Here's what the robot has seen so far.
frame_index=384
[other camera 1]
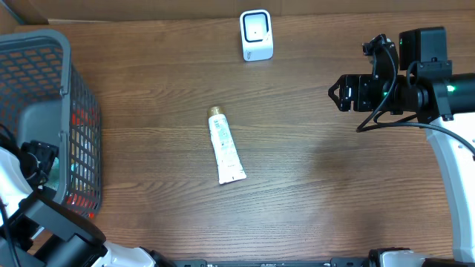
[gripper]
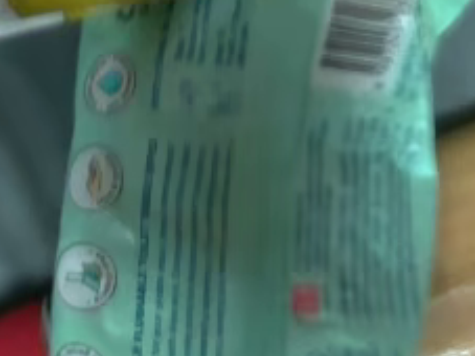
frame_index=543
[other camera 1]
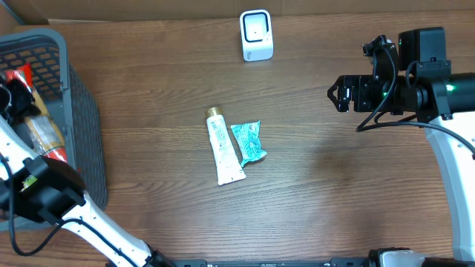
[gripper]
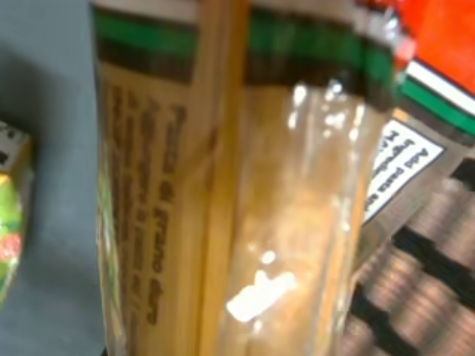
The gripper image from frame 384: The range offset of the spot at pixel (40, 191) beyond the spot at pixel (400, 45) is 33 millimeters.
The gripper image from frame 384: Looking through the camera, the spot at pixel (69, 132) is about 172 millimeters away.
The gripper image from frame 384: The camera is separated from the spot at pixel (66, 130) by 172 millimeters.
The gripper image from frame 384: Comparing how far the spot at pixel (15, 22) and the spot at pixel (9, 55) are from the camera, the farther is the spot at pixel (9, 55).
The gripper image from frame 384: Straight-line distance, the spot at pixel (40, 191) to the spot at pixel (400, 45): 98 millimeters.
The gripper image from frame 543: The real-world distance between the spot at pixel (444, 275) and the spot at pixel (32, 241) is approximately 207 millimeters.
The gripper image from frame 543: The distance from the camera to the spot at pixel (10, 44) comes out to 233 millimeters.
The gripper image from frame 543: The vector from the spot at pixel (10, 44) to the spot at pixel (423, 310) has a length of 221 millimeters.
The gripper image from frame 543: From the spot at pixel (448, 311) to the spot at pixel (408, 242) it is 35 millimeters.
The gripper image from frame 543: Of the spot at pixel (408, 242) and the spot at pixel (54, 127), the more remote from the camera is the spot at pixel (54, 127).
